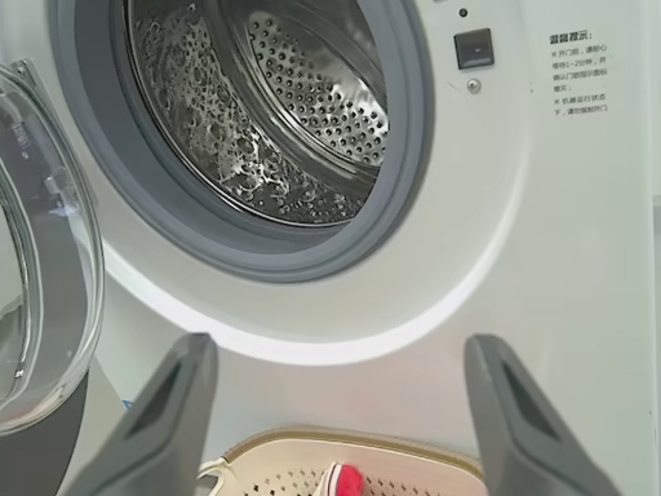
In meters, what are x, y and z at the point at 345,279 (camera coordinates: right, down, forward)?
(0.012, 0.027, 0.534)

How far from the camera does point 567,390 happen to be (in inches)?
18.27

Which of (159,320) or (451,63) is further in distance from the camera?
(159,320)

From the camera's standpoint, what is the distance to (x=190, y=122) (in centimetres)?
65.6

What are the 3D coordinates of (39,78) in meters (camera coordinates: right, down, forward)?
(-0.255, -0.147, 0.572)

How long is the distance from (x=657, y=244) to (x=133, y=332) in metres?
0.50

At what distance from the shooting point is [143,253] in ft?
2.07

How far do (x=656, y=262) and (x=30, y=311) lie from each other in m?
0.41

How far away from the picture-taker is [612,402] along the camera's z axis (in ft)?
1.49

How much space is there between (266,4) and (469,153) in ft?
1.46

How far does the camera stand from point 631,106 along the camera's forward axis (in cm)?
36.6

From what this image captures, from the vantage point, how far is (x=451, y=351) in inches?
19.27

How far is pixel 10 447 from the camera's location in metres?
0.41

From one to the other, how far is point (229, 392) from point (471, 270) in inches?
11.63

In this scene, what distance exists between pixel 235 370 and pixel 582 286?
0.34 m

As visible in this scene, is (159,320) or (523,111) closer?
(523,111)

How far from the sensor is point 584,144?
0.39 metres

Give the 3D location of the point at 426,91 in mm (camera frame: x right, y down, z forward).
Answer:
(62, -100, 433)

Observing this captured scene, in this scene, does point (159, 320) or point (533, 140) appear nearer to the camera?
point (533, 140)

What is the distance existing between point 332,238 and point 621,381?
9.49 inches

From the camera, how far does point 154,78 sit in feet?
2.08
